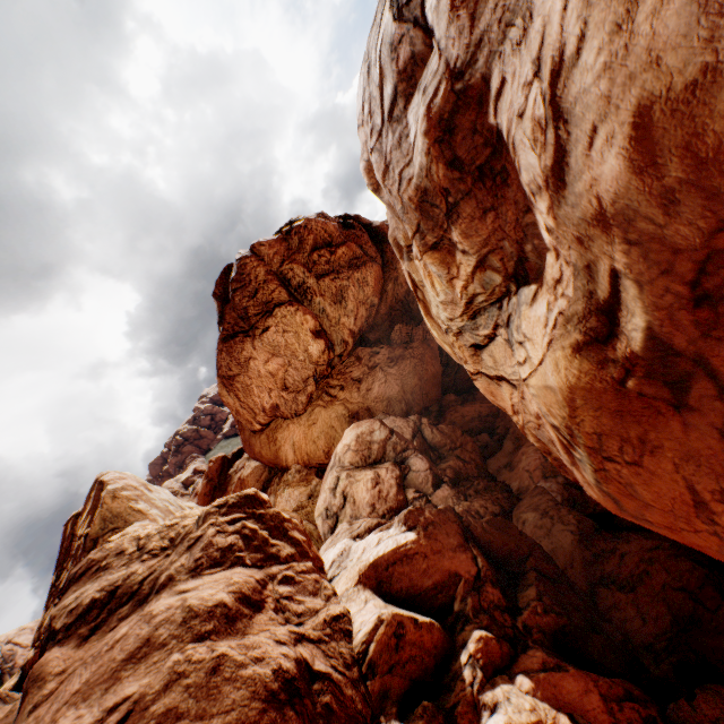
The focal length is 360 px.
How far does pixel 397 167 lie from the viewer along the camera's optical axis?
40.4ft

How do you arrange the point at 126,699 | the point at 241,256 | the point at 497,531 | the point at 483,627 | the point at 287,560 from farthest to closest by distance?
the point at 241,256, the point at 497,531, the point at 287,560, the point at 483,627, the point at 126,699

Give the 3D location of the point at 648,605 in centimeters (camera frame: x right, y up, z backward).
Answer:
(1318, -1121, -1664)

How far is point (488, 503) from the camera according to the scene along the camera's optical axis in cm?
2616

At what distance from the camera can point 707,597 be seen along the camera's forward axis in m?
15.5

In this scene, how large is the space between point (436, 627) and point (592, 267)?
1366 cm

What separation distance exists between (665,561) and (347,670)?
51.2ft

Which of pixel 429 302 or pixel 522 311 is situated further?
pixel 429 302

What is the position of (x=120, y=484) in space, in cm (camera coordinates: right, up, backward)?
(-2076, -1055, -3111)

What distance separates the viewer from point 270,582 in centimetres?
1567

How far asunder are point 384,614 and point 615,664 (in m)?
10.1

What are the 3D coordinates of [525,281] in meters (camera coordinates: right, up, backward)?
(4.66, 2.30, -10.31)

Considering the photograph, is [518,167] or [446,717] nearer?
[518,167]

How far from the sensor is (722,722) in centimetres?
1252

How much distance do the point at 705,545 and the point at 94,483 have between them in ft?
130

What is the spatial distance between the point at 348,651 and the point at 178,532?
10699 mm

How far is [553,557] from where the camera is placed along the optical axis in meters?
20.5

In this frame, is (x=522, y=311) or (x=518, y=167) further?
(x=522, y=311)

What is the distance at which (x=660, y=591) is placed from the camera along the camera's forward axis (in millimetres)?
16672

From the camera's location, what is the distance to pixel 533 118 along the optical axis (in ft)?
21.0

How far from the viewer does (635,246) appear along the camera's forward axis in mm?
5641

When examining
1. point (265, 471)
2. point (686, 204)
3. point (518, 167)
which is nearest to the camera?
point (686, 204)

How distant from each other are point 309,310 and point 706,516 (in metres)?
27.3
